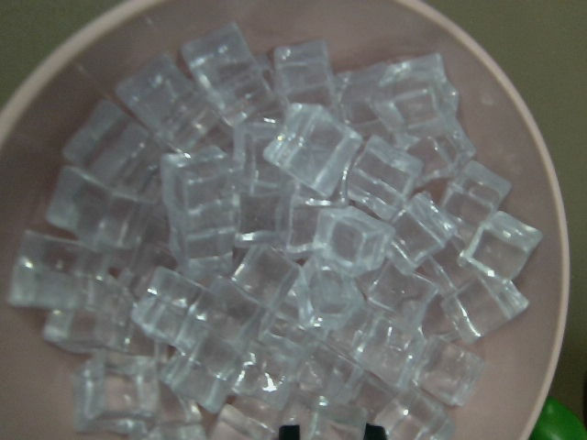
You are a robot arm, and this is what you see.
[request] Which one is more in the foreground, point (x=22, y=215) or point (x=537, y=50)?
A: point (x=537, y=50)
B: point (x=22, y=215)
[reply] B
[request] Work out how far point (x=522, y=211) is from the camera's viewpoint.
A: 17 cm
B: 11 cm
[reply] A
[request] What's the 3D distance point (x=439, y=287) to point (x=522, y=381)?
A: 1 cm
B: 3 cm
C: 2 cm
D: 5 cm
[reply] D
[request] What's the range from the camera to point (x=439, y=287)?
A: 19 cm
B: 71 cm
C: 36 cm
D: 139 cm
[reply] A
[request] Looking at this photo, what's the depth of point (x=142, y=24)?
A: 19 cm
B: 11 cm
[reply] B
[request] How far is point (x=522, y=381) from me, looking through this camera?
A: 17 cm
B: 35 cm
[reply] A
